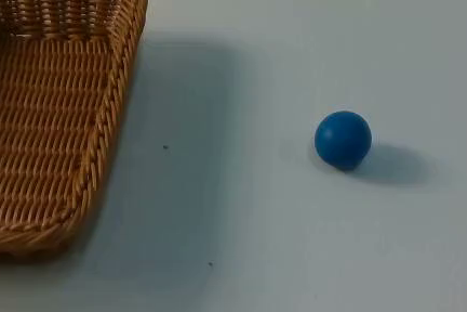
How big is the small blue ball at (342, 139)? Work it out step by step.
Physical size ≈ 4.4 cm
Opposite edges: (326, 163), (359, 115)
Size in pixels = √((359 − 326)² + (163 − 115)²) = 58 px
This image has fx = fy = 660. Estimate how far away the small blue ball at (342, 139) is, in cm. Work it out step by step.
Depth = focal length × physical size / size in pixels = 660 × 4.4 / 58 = 50.1 cm
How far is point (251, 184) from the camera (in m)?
0.52
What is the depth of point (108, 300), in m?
0.45
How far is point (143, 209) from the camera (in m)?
0.50
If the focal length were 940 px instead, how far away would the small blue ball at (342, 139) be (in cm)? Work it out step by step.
Depth = focal length × physical size / size in pixels = 940 × 4.4 / 58 = 71.3 cm
